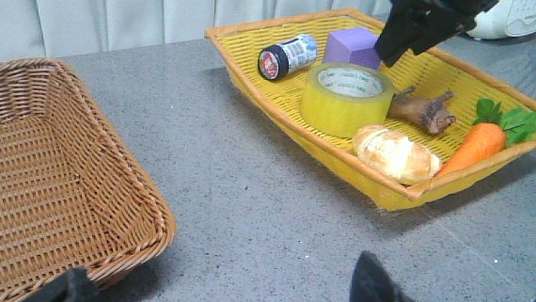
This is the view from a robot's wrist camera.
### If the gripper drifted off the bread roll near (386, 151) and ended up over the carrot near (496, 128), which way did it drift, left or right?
right

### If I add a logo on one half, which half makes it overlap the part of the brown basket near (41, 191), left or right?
left

